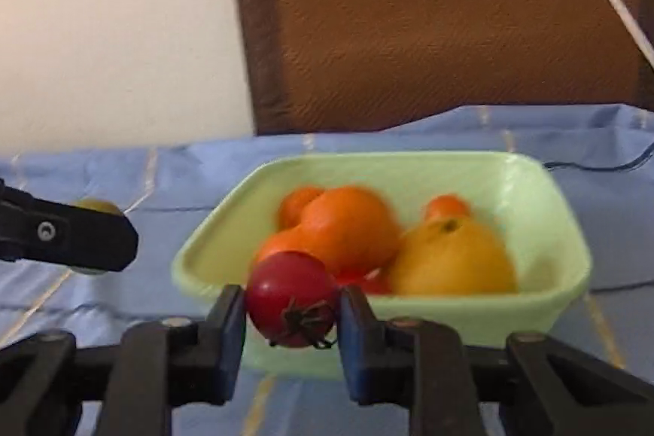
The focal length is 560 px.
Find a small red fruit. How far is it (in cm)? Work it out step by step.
Pixel: (290, 288)
Edge pixels: (285, 347), (298, 251)
Apparent span = √((298 - 285)² + (347 - 251)²) = 97 px
Physical span ≈ 2.3 cm
Distance = focal length · physical span / apparent span = 560 · 2.3 / 97 = 13.3 cm
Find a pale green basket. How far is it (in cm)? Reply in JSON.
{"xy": [512, 193], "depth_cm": 31.0}
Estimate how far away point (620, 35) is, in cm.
42.5
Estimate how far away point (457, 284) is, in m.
0.206
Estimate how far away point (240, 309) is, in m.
0.123
